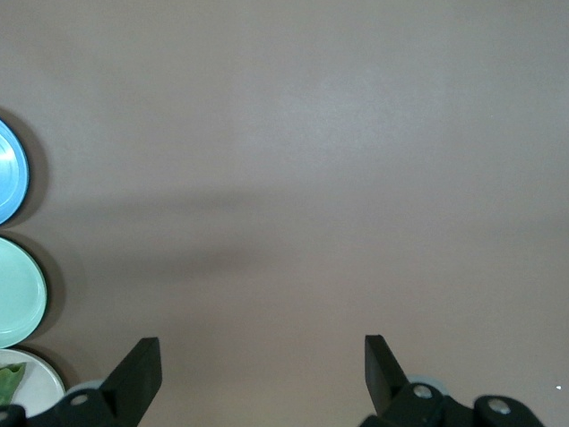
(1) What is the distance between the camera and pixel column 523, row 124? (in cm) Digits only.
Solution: 54.2
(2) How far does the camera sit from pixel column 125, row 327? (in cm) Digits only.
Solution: 59.0
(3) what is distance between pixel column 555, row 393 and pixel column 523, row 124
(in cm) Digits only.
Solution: 49.0
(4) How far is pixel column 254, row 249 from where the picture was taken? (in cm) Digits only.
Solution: 57.0
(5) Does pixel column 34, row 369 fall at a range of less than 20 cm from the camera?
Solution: no
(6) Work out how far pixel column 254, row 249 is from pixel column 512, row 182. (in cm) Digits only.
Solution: 43.4
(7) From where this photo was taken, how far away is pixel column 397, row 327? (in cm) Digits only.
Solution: 59.7
